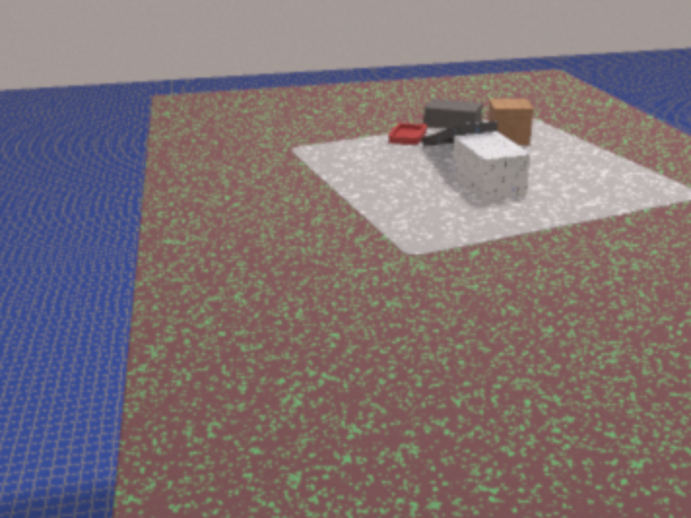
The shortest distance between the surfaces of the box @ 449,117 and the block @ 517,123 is 0.026 meters.
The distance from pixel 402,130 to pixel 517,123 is 0.184 meters.
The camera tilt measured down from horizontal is 26 degrees.
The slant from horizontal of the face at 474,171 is 90 degrees.
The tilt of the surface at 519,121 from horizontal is 90 degrees.
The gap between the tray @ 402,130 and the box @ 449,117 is 0.029 meters.
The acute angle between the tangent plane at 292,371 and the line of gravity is 90 degrees.
